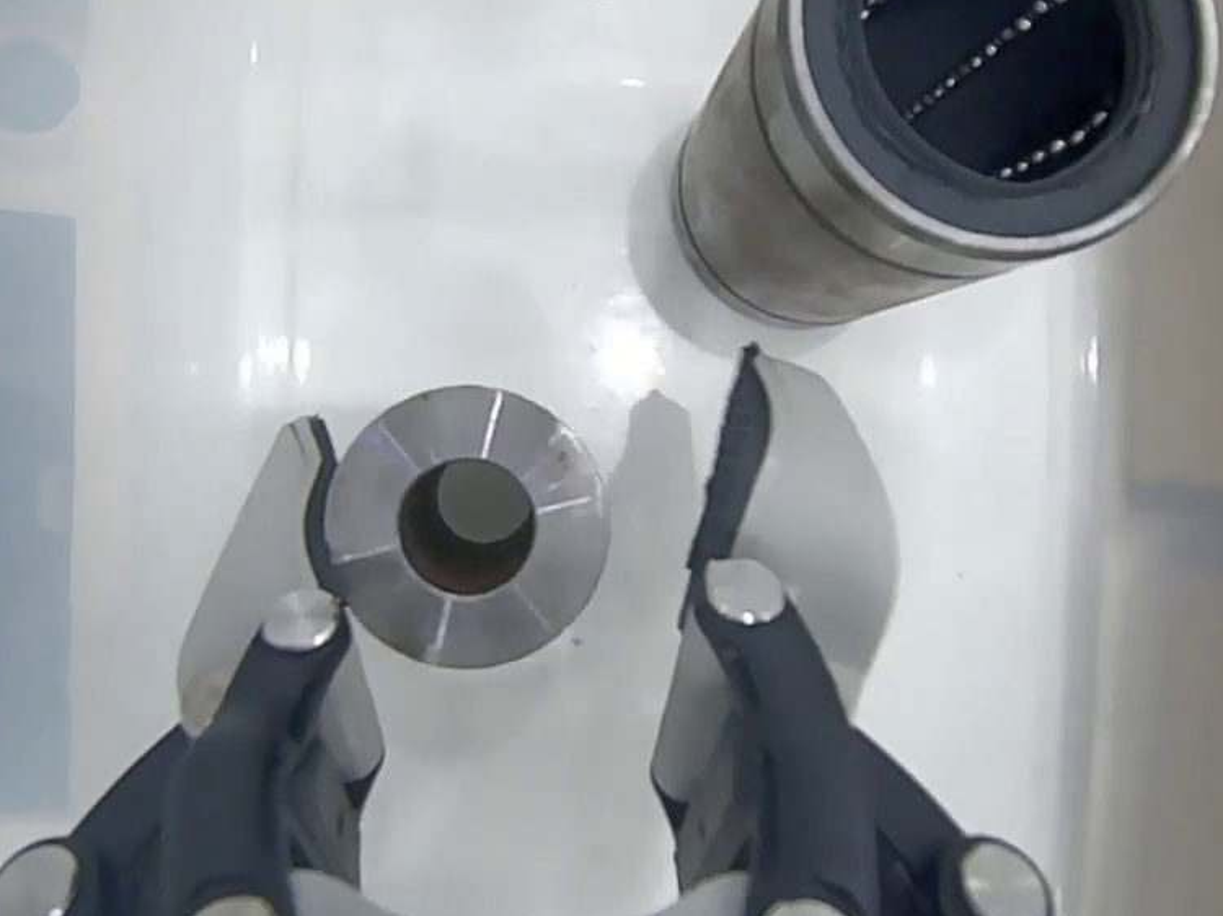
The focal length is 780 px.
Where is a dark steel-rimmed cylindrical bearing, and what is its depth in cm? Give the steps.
Pixel: (467, 515)
Edge pixels: (326, 547), (603, 507)
Size in the image = sqrt((603 - 326)**2 + (547 - 507)**2) = 280 px
True size ~ 3.6 cm
Depth = focal length * true size / size in the image = 780 * 3.6 / 280 = 10.0 cm
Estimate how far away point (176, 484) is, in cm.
15.2
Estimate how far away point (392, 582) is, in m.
0.100
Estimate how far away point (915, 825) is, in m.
0.072
